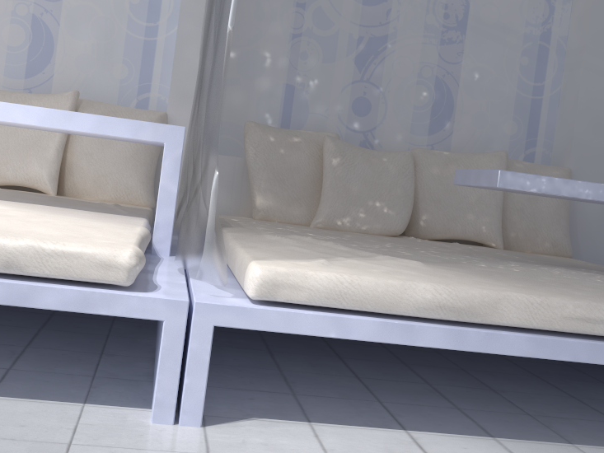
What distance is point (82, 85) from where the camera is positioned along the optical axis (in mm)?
3757

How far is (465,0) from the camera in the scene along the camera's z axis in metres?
4.10

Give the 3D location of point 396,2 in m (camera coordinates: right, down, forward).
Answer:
(0.52, -1.24, 4.03)

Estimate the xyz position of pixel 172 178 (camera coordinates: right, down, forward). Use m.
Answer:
(-0.44, -0.17, 2.48)

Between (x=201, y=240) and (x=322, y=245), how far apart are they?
1.77 ft

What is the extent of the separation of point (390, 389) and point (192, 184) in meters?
0.90

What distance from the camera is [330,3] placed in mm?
3959

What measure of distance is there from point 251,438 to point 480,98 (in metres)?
2.94

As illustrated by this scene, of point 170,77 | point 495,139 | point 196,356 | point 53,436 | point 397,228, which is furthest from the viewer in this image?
point 495,139

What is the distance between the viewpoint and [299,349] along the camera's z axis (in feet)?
8.91

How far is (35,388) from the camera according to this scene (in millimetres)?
1861

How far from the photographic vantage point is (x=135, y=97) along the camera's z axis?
3.81 m

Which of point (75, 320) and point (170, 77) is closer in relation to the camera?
point (75, 320)

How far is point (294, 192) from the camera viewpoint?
145 inches

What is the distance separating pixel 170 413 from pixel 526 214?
2.65m

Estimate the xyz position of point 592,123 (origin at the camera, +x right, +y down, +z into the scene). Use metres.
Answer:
(1.60, -0.57, 4.08)

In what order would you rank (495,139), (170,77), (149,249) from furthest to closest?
(495,139) → (170,77) → (149,249)

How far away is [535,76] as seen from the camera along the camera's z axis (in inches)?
166

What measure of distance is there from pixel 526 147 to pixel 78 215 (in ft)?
8.94

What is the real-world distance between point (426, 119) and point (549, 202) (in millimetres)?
788

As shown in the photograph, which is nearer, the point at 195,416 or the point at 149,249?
the point at 195,416

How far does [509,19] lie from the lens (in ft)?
13.6

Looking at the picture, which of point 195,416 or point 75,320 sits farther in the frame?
point 75,320
